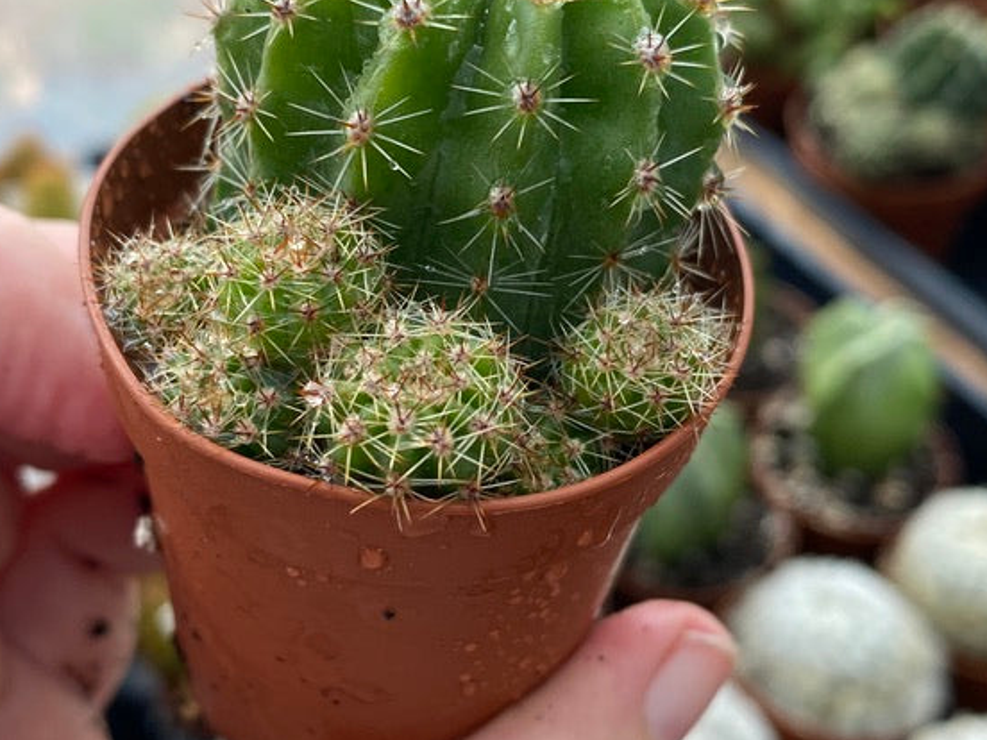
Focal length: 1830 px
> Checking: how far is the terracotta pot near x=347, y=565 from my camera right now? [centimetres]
Somewhere near 16.2 cm.
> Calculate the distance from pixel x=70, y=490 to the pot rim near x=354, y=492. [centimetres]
~8.9 cm
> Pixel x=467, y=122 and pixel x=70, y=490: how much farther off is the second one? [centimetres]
7.1 cm more distance.
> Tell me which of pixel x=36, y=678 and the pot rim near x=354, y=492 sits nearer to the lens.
Going with the pot rim near x=354, y=492.
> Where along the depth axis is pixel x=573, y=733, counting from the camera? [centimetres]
18.5 cm.
